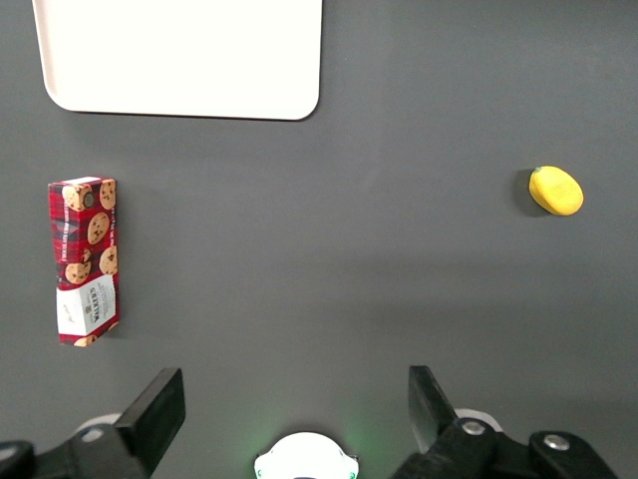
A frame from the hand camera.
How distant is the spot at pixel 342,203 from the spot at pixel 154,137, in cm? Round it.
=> 27 centimeters
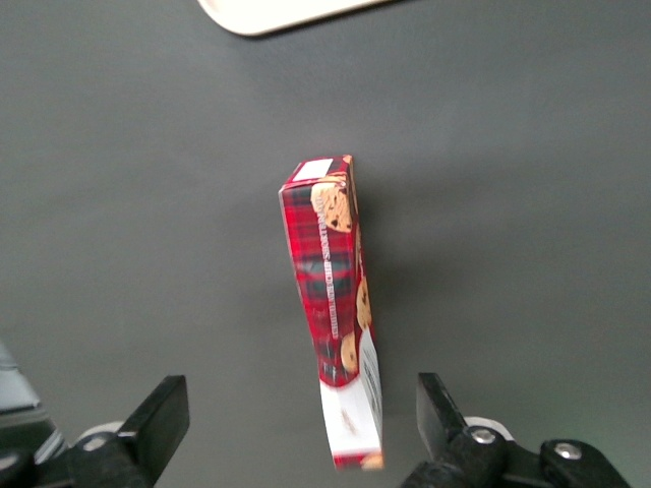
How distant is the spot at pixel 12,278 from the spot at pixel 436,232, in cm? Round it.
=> 42 centimeters
